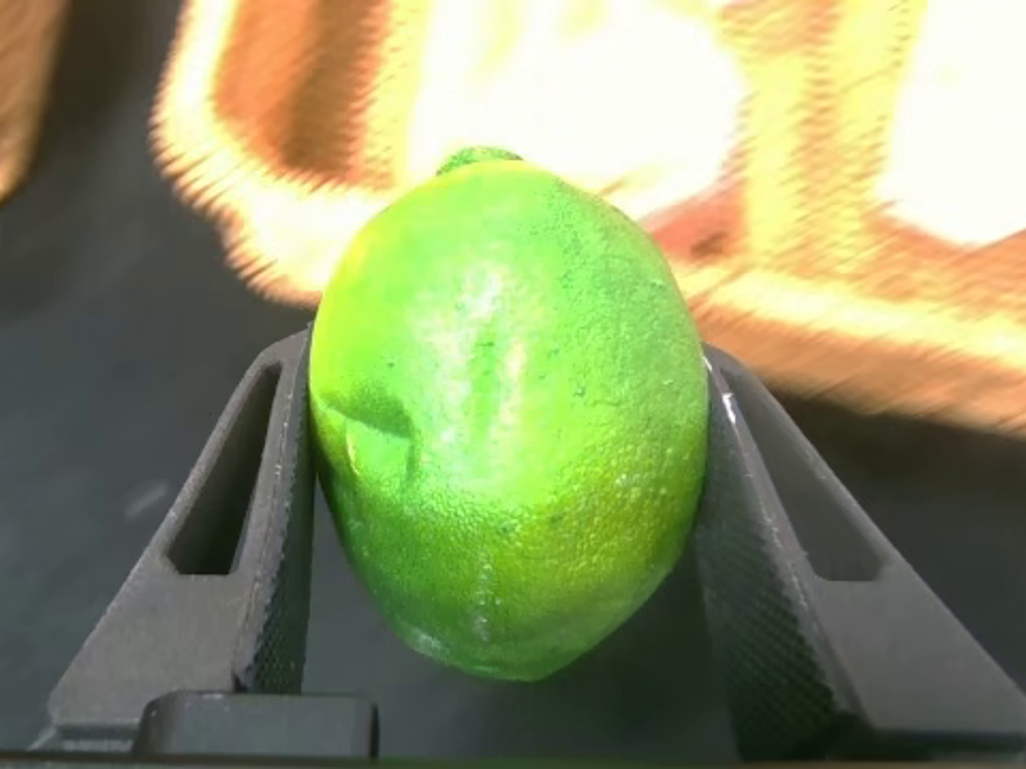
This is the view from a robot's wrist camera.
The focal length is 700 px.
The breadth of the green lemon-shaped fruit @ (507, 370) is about 6.0 cm.
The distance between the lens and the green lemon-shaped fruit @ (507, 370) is 8.5 cm.
